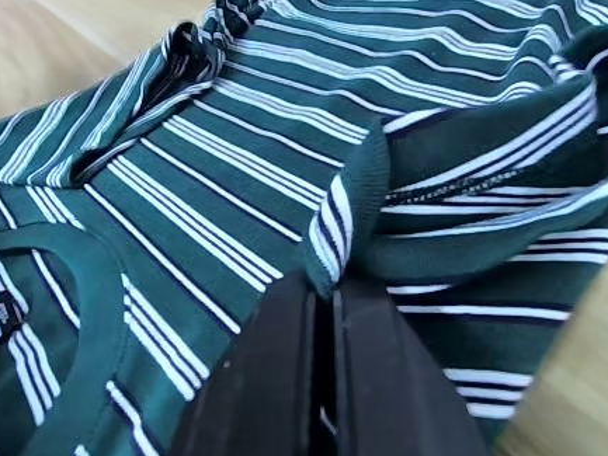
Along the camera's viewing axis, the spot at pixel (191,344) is 5.2 inches out.
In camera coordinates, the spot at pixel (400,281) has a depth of 4.0 inches.
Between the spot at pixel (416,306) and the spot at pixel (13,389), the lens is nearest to the spot at pixel (416,306).
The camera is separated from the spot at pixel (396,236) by 4.3 inches.
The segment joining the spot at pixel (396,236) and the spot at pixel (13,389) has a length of 5.1 inches.
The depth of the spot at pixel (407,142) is 4.4 inches.
